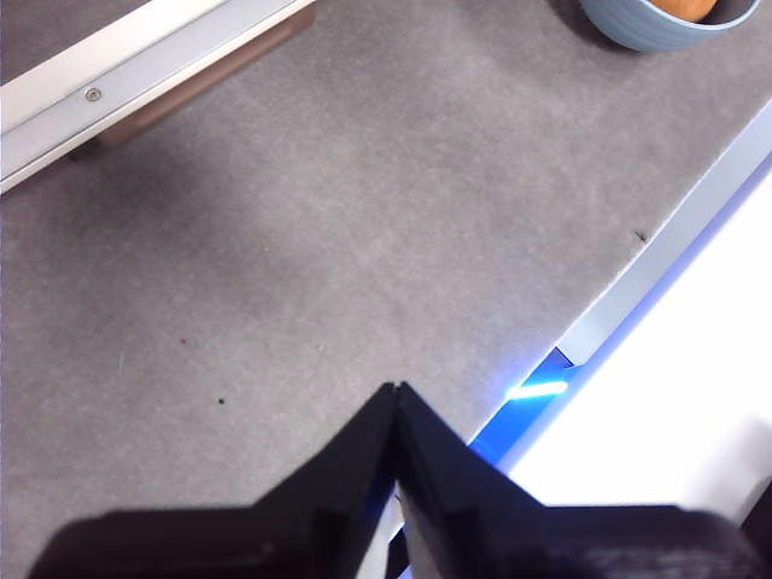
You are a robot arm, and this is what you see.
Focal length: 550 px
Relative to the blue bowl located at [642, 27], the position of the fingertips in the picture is lower.
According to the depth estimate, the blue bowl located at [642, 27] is 12.6 in from the camera.
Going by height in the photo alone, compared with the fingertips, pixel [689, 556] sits lower.
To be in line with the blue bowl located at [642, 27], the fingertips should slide 5.6 in to the right.
